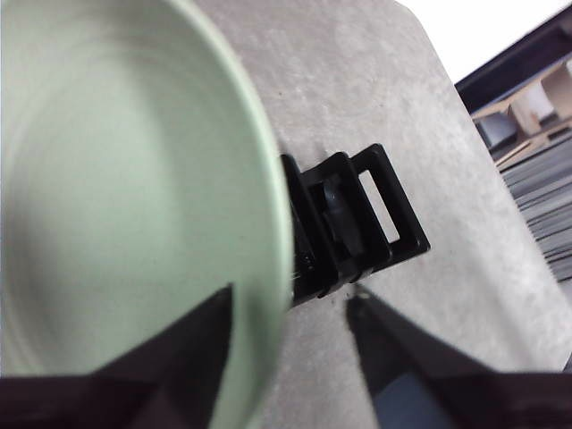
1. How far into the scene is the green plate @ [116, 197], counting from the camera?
6.9 inches
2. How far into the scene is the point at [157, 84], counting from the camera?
6.2 inches
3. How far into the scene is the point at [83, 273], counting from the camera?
7.3 inches
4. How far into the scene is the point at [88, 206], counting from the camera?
7.2 inches
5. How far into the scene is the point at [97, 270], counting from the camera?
7.1 inches
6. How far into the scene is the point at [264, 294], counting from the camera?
4.6 inches
